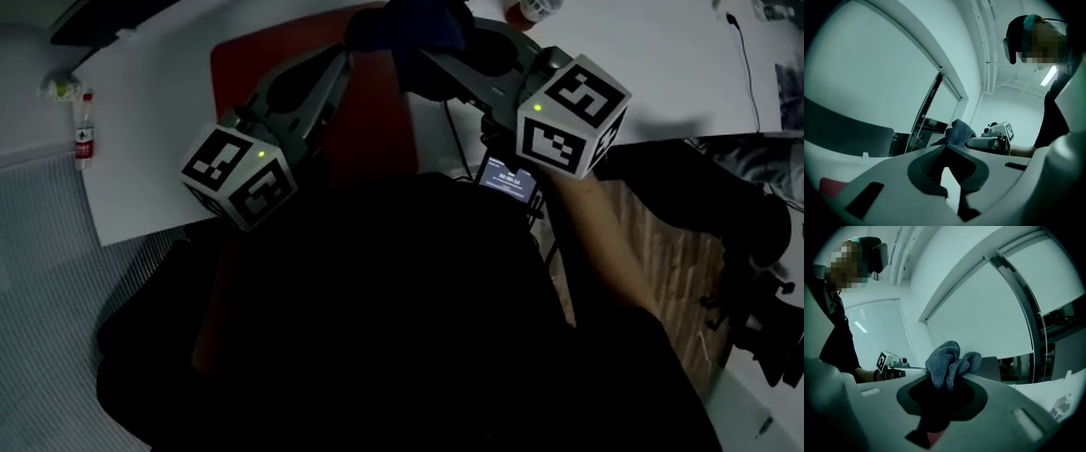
how far away is the surface at 906,322 from the cloth at 947,360
In metres, please.

1.276 m

Is the cloth at 947,360 more distant from the camera than 0.2 m?

No

Work out how far the surface at 929,351 is from the camera's viewpoint. In metres, please.

1.175 m

For my depth test, please say which of the surface at 935,298 and the surface at 906,322 is the farther object.

The surface at 906,322

